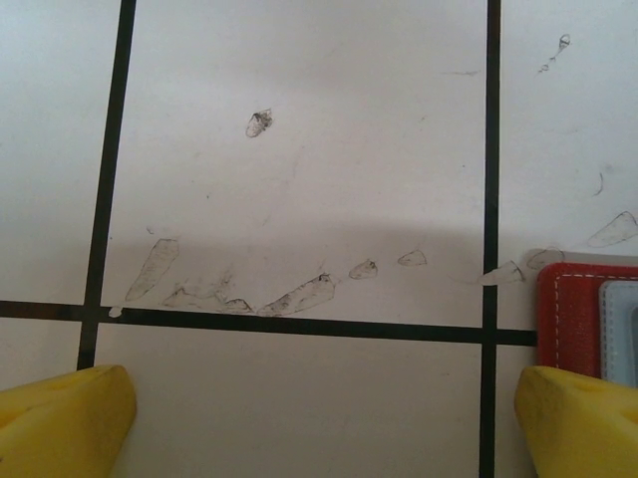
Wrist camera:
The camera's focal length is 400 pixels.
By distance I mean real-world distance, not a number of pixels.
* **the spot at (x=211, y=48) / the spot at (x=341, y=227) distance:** 5.9cm
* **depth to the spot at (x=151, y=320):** 9.6cm
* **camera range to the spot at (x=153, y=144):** 10.0cm
